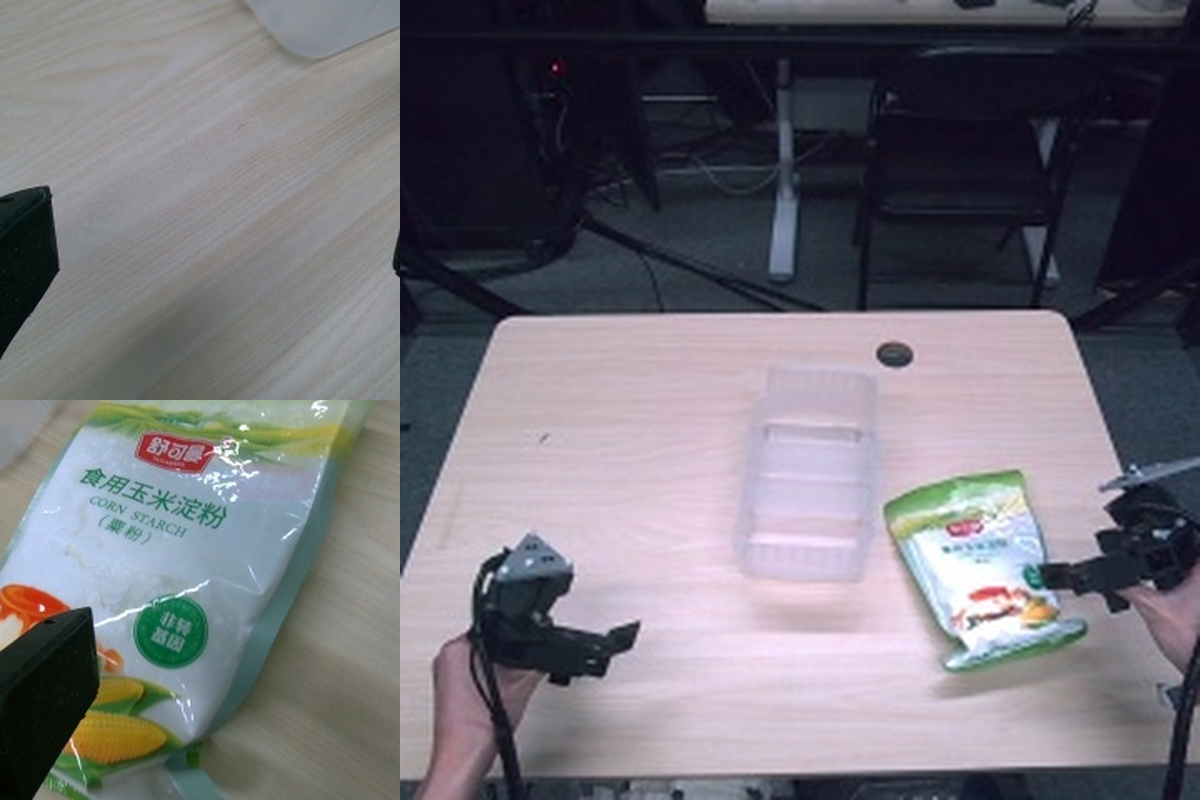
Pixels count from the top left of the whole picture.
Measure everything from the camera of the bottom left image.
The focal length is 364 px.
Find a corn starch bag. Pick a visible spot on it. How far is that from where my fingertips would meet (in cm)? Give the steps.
Where the fingertips would meet: at (256, 620), depth ≈ 11.2 cm
Corn starch bag: at (167, 582), depth ≈ 13.3 cm
Ahead = object depth − fingertip depth = 13.3 − 11.2 = 2.1 cm
Right of the fingertips ≈ -3.1 cm
Down from the fingertips ≈ -1.3 cm
Total distance = √(ahead² + right² + down²) = √(2.1² + (-3.1)² + (-1.3)²) = 4.0 cm
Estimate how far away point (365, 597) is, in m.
0.156
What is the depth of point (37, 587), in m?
0.136
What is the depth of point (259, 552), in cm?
13.7
